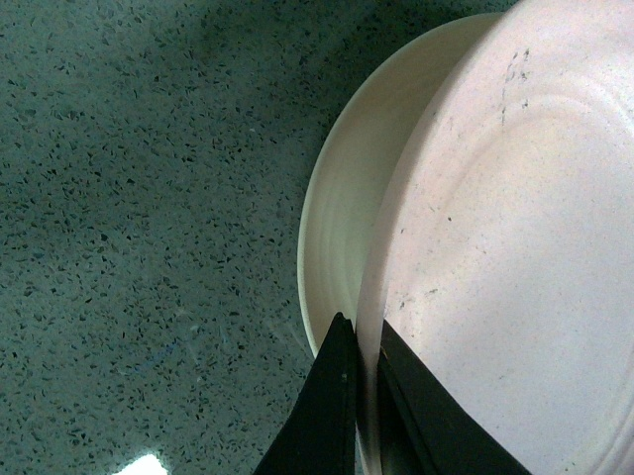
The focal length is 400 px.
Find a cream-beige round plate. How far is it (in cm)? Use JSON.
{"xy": [333, 208], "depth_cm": 16.4}
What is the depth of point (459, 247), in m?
0.12
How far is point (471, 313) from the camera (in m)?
0.13
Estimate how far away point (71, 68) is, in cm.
15.7
